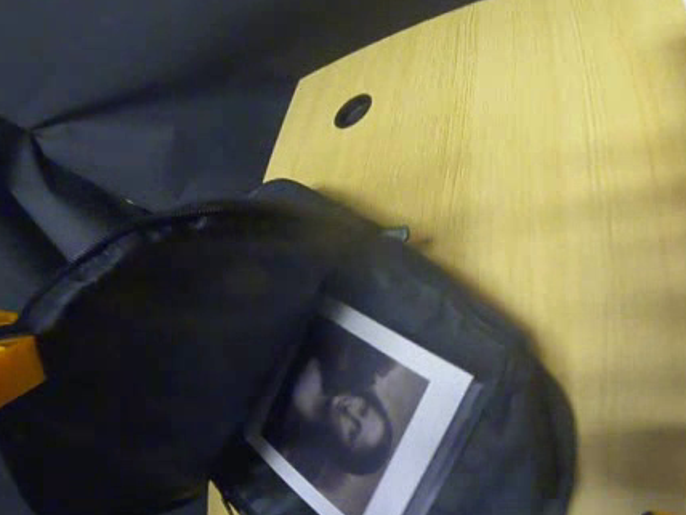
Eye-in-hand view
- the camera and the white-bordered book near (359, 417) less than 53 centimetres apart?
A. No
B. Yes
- B
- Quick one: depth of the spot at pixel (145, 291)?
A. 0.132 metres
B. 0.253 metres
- B
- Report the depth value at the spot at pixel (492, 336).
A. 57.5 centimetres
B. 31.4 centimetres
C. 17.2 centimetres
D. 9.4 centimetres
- B
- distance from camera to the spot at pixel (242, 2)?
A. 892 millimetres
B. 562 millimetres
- B
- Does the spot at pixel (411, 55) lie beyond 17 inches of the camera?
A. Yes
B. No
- A
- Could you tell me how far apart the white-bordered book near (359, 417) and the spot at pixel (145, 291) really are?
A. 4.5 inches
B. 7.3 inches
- B
